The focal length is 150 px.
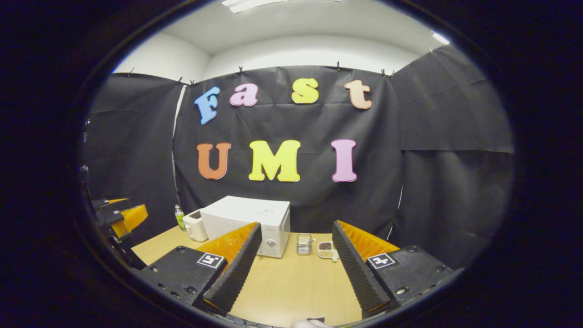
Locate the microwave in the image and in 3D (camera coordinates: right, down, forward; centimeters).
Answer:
[247,219], at (-20.5, 26.4, 58.3)

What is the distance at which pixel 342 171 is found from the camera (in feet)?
2.96

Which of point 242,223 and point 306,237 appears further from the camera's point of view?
point 306,237

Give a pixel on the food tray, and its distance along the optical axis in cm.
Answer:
[327,249], 63.3 cm

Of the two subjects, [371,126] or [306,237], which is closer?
[306,237]

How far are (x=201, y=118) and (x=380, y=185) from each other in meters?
1.47

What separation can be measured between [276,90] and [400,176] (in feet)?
3.71

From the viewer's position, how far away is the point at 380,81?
794 millimetres

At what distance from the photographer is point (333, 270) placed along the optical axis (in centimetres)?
47.5

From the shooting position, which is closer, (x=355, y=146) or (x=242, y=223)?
(x=242, y=223)

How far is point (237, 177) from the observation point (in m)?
0.96

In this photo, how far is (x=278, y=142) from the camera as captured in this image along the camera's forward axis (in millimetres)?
954

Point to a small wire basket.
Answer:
[304,243]

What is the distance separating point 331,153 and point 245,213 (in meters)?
0.65

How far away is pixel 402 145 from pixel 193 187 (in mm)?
1596

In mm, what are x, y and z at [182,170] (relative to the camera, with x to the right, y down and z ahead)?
(-880, 30, 914)

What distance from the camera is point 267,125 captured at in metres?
0.95

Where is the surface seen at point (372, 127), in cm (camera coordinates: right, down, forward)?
(52.6, -29.8, 83.4)

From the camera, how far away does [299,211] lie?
0.97 meters

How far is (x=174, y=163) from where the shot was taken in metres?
0.90
